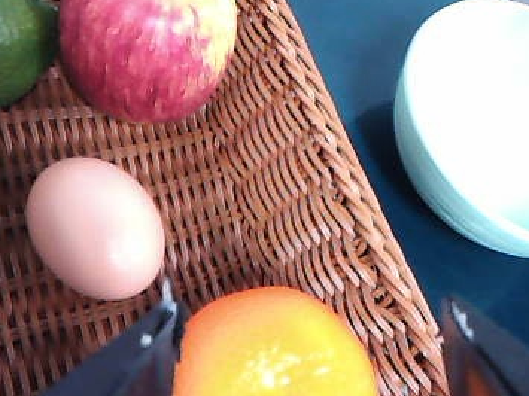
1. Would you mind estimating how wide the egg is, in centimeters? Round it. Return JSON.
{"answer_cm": 6}
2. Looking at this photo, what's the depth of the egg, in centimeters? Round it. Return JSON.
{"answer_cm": 24}
